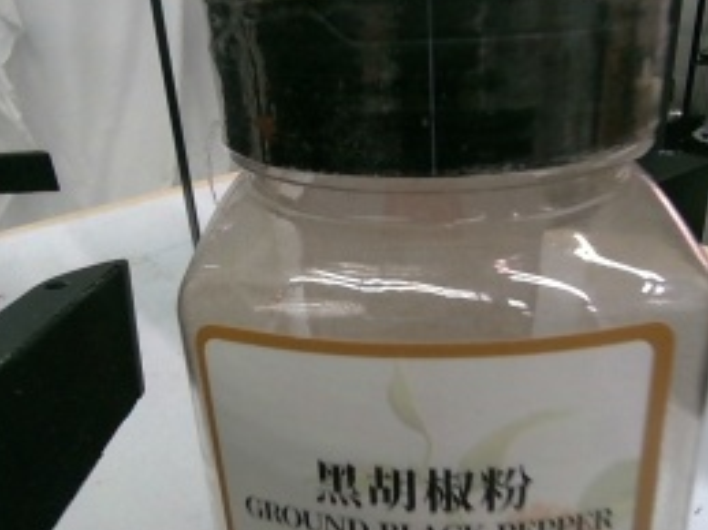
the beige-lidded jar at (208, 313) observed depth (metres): No beige-lidded jar in view
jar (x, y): (436, 329)
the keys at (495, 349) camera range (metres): No keys in view
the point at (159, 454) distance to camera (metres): 0.267
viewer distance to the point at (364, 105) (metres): 0.062
